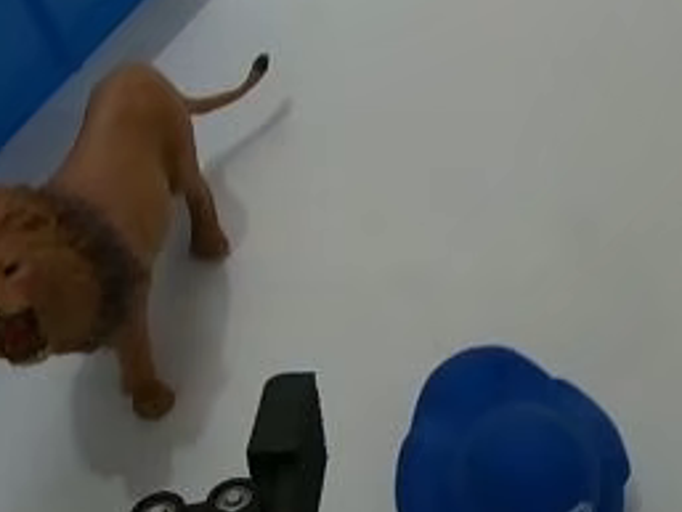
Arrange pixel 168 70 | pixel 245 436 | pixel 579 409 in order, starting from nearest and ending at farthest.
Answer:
1. pixel 579 409
2. pixel 245 436
3. pixel 168 70

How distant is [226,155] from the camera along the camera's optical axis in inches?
11.61

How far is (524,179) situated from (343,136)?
0.172 feet

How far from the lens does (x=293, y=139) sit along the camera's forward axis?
295 millimetres

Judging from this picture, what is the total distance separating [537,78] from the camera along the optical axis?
298mm

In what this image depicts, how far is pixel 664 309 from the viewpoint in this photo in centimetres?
25.0

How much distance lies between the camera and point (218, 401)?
25.1 centimetres

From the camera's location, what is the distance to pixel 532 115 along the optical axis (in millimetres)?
290

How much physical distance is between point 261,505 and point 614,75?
0.613 feet

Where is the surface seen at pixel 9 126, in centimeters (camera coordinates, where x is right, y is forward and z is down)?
(-9.1, 30.5, -3.7)

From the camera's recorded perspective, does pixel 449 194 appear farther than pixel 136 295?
Yes

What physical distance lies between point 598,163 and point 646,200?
17 millimetres

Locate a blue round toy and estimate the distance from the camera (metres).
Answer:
(510, 481), 0.194 metres

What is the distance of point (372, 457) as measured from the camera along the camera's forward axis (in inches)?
9.40

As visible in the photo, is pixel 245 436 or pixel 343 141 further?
pixel 343 141

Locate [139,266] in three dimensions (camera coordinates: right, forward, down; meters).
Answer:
(-0.039, 0.219, 0.001)

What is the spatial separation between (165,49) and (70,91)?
30 mm

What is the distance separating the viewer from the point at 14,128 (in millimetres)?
306
